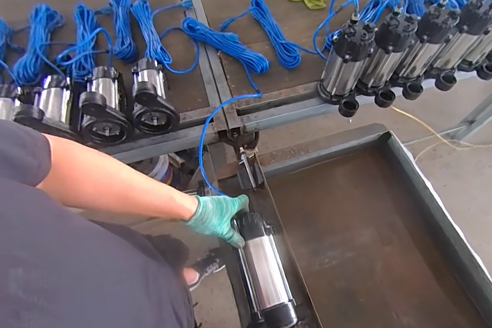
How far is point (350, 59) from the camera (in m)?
0.70
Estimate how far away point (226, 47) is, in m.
0.89
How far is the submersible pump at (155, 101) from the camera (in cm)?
76.3
